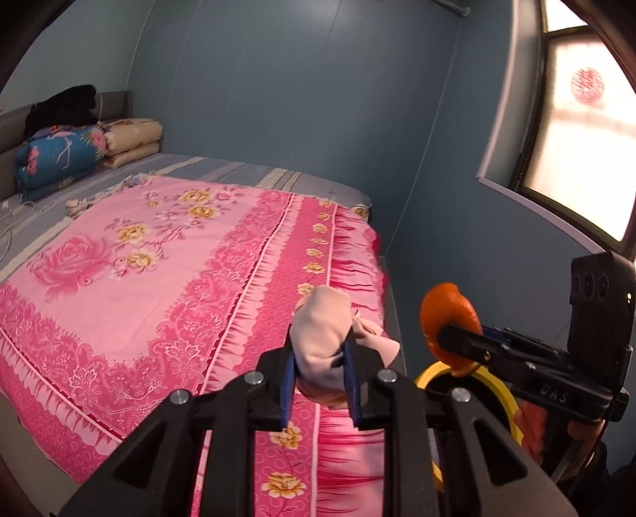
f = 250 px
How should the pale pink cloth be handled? Pinch it gently without pulling hard
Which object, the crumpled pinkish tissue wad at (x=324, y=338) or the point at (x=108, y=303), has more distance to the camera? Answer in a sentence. The point at (x=108, y=303) lies farther out.
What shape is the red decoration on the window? Round
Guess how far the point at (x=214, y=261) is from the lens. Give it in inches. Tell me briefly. Depth: 23.3 inches.
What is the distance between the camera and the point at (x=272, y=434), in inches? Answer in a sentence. It's 11.2 inches away.
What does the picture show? A gripper holds a bunched pale pink cloth over a bed with a pink floral cover, in a room with blue-grey walls and a bright window.
